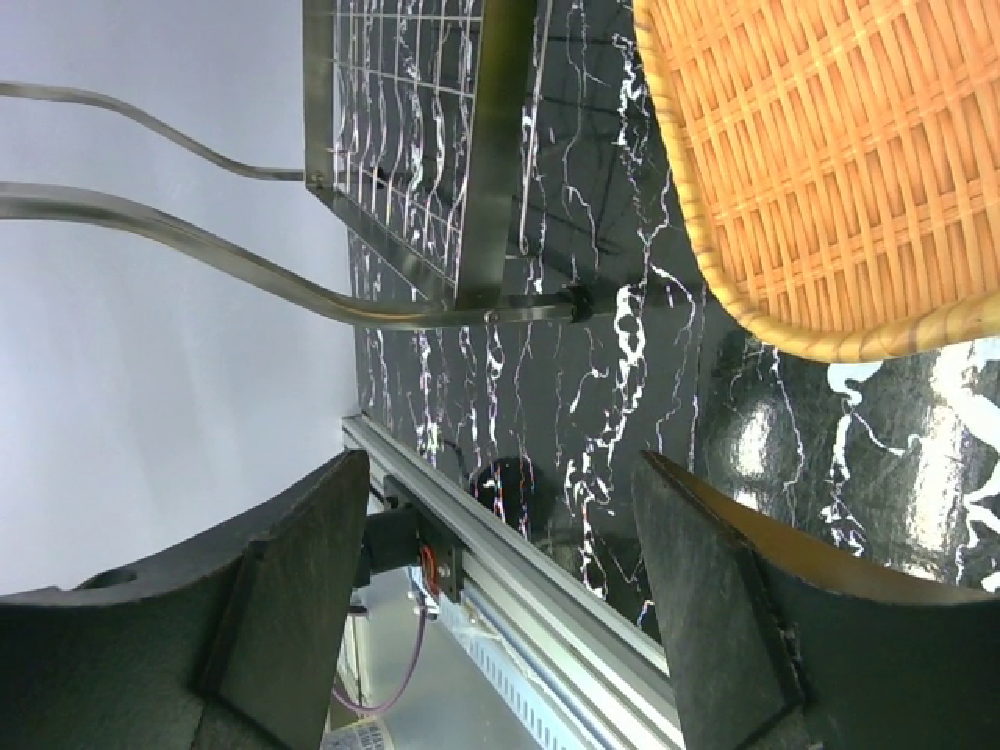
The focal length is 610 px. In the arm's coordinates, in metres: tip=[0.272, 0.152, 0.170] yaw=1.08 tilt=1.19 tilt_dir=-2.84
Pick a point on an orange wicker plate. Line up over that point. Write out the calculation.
Orange wicker plate: pixel (832, 128)
Going straight down, the gripper lands at: (874, 396)
Gap right in the image ≈ 0.002 m
Gap up in the image ≈ 0.090 m
Image right, in the arm's axes = (cos(yaw), sin(yaw)) = (cos(1.08), sin(1.08)) = (0.471, 0.882)
Image up, in the arm's axes = (-sin(yaw), cos(yaw)) = (-0.882, 0.471)
Move = gap right × image right + gap up × image up = 0.002 × (0.471, 0.882) + 0.090 × (-0.882, 0.471) = (-0.078, 0.044) m
New position = tip + move = (0.272, 0.152) + (-0.078, 0.044) = (0.194, 0.196) m
Length of the move = √((-0.078)² + 0.044²) = 0.090 m
Lined up before moving (within 0.02 m)? 0.090 ≥ 0.02, so no
